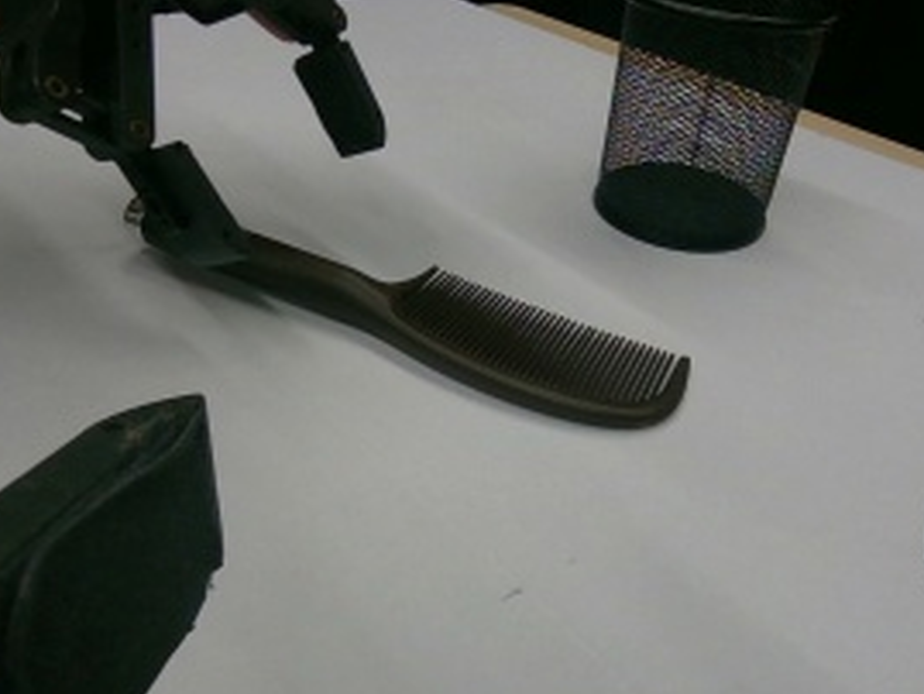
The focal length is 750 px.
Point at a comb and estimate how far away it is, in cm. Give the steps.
Pixel: (544, 362)
Edges: (245, 252), (674, 408)
Apparent size = √((674 - 245)² + (408 - 252)²) = 456 px
Physical size ≈ 16.2 cm
Depth = focal length · physical size / apparent size = 750 · 16.2 / 456 = 26.6 cm
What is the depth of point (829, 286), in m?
0.32
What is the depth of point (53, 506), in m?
0.06
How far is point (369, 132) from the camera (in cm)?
28.5
